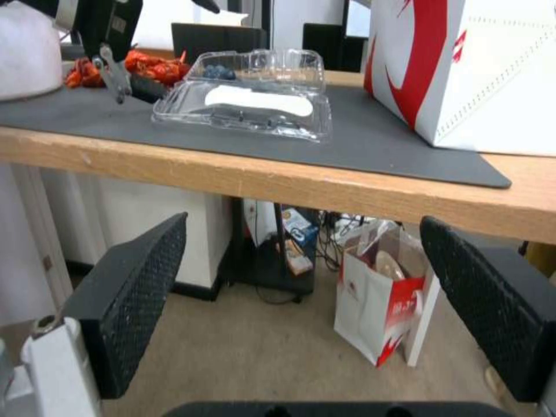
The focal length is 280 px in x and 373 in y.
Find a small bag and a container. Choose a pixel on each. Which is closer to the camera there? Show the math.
Small bag: pixel (383, 300), depth ≈ 94.4 cm
Container: pixel (248, 92), depth ≈ 34.8 cm
Comparison: 34.8 < 94.4
Answer: container
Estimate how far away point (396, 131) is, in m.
0.35
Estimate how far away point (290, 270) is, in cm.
128.8
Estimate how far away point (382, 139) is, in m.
0.32
